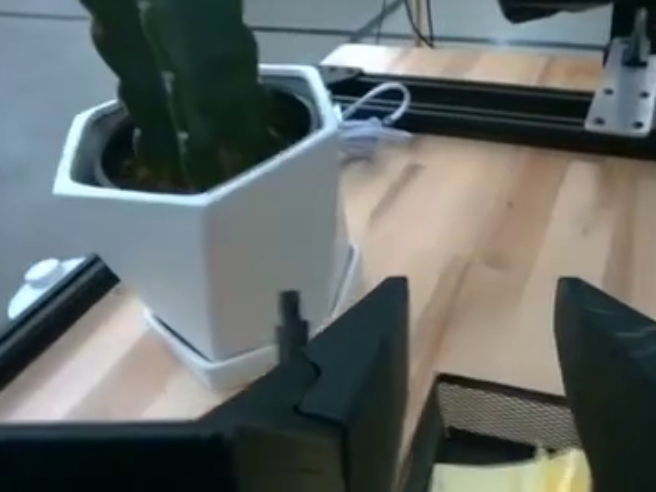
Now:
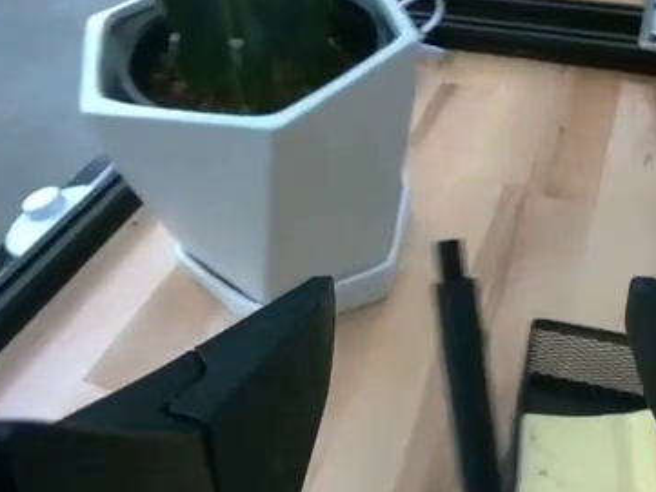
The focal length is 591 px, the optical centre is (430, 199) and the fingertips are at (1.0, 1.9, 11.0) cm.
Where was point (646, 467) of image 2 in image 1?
out of view
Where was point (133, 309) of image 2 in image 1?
[108, 365]
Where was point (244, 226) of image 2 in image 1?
[191, 290]
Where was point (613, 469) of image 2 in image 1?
out of view
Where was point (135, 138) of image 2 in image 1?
[95, 216]
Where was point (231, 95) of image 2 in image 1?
[182, 178]
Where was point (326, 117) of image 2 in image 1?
[253, 195]
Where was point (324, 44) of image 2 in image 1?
[264, 134]
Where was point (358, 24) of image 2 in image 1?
[300, 117]
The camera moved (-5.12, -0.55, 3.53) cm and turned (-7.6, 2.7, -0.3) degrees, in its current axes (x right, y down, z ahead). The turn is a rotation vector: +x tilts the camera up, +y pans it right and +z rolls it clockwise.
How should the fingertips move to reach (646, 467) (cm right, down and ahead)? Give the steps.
In image 1: out of view, so can't triangulate
Estimated depth: about 22.2 cm
Right of the camera: about 8.2 cm
Down from the camera: about 10.2 cm
Offset = (right, down, depth) - fingertips = (8.2, 10.2, 22.2) - (1.0, 1.9, 11.0) = (7.2, 8.3, 11.2) cm
Between the fingers? no
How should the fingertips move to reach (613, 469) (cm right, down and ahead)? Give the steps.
In image 1: out of view, so can't triangulate
Estimated depth: about 23.4 cm
Right of the camera = (x - centre x) * depth / focal length = (613 - 430) * 23.4 / 591 = 7.2 cm
Down from the camera = (y - centre y) * depth / focal length = (469 - 199) * 23.4 / 591 = 10.7 cm
Offset = (right, down, depth) - fingertips = (7.2, 10.7, 23.4) - (1.0, 1.9, 11.0) = (6.2, 8.8, 12.4) cm
Between the fingers? no
